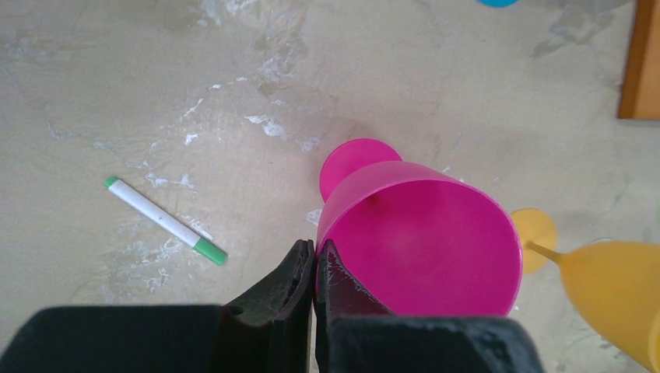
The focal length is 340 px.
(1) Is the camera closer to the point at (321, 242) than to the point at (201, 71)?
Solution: Yes
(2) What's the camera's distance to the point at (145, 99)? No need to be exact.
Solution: Around 28 centimeters.
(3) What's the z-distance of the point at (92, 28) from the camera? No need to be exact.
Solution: Looks like 27 centimeters.
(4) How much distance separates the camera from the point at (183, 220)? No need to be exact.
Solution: Its depth is about 31 centimeters.
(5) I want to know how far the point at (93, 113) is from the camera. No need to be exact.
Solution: It's about 28 centimeters away.
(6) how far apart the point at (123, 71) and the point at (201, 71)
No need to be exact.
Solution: It comes to 6 centimeters.
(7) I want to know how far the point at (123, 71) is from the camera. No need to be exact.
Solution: 28 centimeters or so.
